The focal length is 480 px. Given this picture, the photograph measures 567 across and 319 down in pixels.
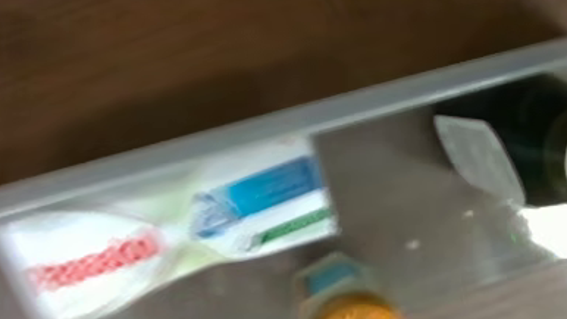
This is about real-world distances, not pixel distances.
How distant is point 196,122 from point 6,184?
8.8cm

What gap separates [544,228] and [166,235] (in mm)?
193

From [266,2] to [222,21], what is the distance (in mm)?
21

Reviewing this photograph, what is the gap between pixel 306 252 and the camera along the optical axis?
235mm

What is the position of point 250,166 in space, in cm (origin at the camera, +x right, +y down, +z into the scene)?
(-1.2, 0.3, 18.6)

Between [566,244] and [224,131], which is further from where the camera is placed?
[566,244]

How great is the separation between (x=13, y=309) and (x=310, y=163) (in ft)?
0.525

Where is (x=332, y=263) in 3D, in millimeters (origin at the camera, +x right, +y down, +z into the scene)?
(24, 50, 227)

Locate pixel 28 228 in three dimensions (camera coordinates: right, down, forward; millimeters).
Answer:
(-95, 26, 184)

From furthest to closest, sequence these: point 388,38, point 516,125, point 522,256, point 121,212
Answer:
point 522,256 > point 388,38 > point 121,212 > point 516,125

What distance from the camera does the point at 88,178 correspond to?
0.723 feet

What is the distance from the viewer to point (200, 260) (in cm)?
19.3

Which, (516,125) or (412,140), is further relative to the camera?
(412,140)

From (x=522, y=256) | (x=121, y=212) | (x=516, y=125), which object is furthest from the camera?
(x=522, y=256)

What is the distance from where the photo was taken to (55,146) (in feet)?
0.716

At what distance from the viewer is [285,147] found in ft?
0.613

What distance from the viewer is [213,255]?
192 mm

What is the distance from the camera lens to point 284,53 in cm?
21.8

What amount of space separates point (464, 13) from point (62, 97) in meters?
0.184

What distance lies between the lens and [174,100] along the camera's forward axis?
0.218 meters

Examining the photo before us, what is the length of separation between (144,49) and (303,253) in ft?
0.388

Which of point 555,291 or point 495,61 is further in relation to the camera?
point 555,291

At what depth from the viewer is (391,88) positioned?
0.223 metres
